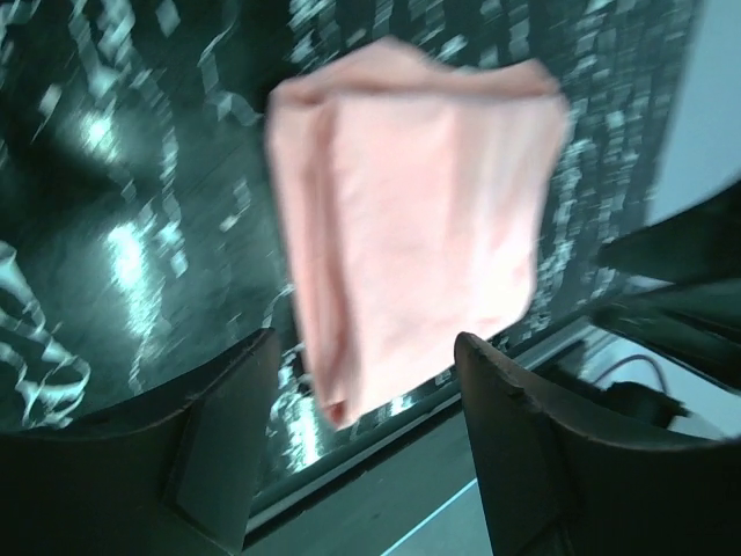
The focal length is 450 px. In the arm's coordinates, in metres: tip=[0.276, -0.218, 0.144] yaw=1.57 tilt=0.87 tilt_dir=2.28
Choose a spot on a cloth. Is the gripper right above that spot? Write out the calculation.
Cloth: at (412, 162)
Going straight down, the gripper lands at: (207, 256)
Offset right in the picture: about 0.115 m
Offset up in the picture: about 0.045 m
Picture right, in the arm's axes = (cos(yaw), sin(yaw)) = (cos(1.57), sin(1.57)) = (0.001, 1.000)
Picture up, in the arm's axes = (-sin(yaw), cos(yaw)) = (-1.000, 0.001)
Move = offset right * picture right + offset up * picture up = 0.115 * (0.001, 1.000) + 0.045 * (-1.000, 0.001) = (-0.045, 0.115) m
Goal = tip + move = (0.276, -0.218) + (-0.045, 0.115) = (0.231, -0.103) m
Distance to move = sqrt((-0.045)^2 + 0.115^2) = 0.123 m
Lined up (within 0.02 m)? 0.123 >= 0.02, so no
